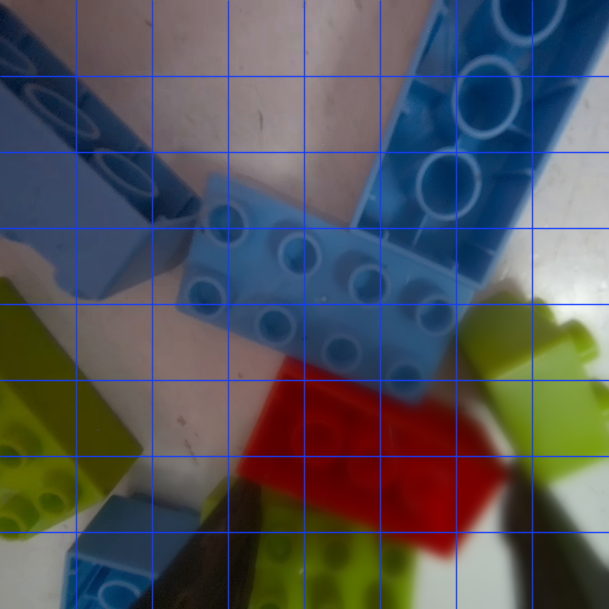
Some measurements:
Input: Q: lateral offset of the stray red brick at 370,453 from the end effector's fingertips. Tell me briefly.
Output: 0.5 centimeters right to line up with the stray red brick at 370,453.
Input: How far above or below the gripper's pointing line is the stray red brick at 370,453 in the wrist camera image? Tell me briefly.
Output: 1.4 centimeters up.
